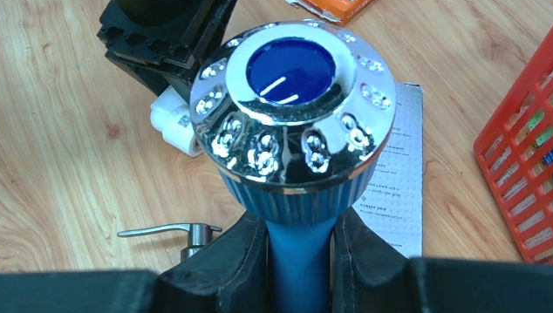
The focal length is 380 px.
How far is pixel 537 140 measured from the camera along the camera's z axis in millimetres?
267

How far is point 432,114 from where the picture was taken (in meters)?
0.384

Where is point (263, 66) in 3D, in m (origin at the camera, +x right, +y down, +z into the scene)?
(-0.003, -0.019, 0.081)

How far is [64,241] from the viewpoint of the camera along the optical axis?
1.003 ft

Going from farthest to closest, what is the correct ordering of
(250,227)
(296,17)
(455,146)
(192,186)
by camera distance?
(296,17), (455,146), (192,186), (250,227)

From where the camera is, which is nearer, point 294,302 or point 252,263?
point 252,263

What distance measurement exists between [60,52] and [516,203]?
1.496 ft

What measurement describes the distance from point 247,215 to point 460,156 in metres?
0.314

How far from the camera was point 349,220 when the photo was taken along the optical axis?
0.357ft

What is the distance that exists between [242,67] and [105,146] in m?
0.305

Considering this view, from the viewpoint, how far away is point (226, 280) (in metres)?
0.069

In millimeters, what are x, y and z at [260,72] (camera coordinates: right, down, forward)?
(-3, -18, 80)

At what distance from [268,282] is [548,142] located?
9.69 inches

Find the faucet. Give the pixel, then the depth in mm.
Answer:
(292,126), 71 mm

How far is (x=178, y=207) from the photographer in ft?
1.060

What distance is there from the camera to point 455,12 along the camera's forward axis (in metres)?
0.462

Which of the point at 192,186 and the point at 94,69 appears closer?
the point at 192,186

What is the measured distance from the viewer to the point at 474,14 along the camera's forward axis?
463 mm
